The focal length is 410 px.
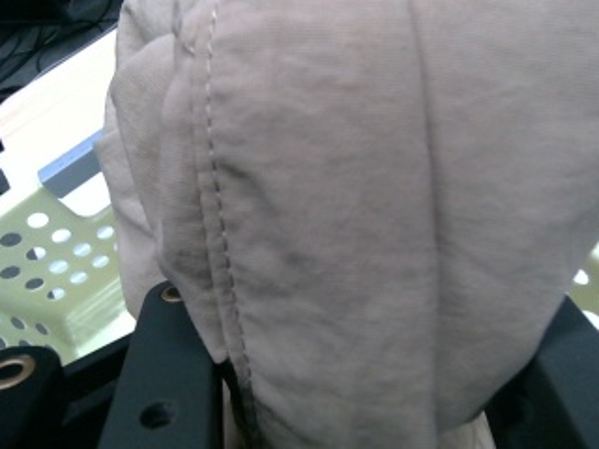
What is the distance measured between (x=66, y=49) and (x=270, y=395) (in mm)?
1709

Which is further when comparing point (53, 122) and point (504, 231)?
point (53, 122)

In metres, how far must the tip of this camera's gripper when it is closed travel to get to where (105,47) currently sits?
0.383

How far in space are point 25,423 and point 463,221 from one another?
6.5 centimetres

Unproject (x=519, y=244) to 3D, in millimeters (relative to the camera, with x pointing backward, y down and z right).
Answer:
(-55, 3, 30)

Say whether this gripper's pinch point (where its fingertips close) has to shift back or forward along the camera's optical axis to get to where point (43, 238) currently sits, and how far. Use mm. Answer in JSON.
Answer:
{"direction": "forward", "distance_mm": 93}

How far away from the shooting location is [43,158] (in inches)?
13.10

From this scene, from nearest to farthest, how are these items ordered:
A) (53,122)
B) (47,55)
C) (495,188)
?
(495,188) < (53,122) < (47,55)

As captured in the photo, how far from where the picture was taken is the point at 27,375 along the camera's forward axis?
0.204ft

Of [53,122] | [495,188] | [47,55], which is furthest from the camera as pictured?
[47,55]

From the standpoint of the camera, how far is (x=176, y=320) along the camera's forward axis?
0.074 m

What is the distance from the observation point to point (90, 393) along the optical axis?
0.071 meters

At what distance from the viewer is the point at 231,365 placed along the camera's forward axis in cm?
6.6

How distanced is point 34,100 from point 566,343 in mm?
447

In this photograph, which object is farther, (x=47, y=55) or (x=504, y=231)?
(x=47, y=55)

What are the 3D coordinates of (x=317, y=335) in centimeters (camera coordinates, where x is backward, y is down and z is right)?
(-6.0, 1.6, 0.3)

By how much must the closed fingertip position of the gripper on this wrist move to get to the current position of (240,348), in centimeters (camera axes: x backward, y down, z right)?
(4.7, 1.8, -2.1)

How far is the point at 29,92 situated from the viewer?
38.5cm

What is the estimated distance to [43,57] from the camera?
1.435m

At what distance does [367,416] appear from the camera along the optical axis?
61mm

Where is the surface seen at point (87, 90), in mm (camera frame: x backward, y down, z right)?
(-368, -121, -192)

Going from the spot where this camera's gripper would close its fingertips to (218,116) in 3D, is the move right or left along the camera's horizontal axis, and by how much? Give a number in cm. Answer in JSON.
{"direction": "left", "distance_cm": 2.2}

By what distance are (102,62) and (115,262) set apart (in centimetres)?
23.6

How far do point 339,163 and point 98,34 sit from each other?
1.679 metres

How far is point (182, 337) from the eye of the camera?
0.228 ft

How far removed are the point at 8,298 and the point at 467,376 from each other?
230 mm
